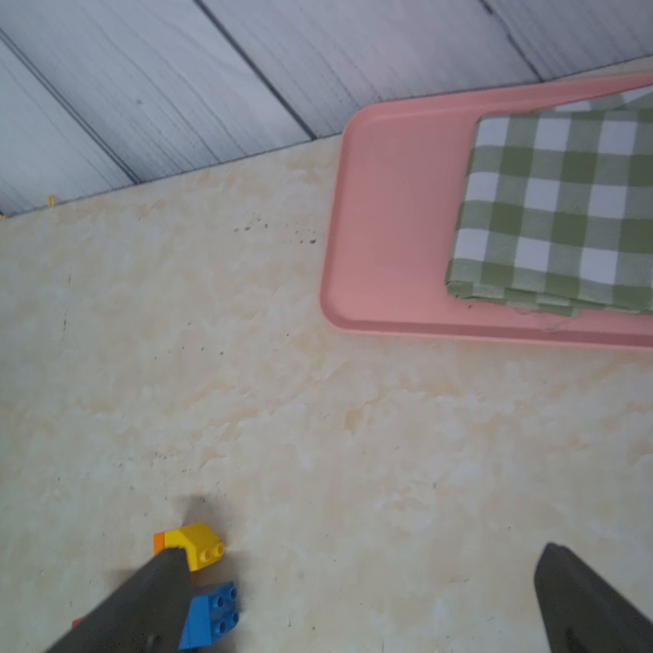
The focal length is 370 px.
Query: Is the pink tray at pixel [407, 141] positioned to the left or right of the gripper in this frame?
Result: right
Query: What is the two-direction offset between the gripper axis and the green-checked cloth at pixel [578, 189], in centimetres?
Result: right 16.3, up 5.9
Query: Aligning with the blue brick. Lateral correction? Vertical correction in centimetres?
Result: left 11.9, down 21.4
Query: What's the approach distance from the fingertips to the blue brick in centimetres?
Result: 9.6
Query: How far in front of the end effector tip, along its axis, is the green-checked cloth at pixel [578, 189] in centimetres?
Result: 24.4
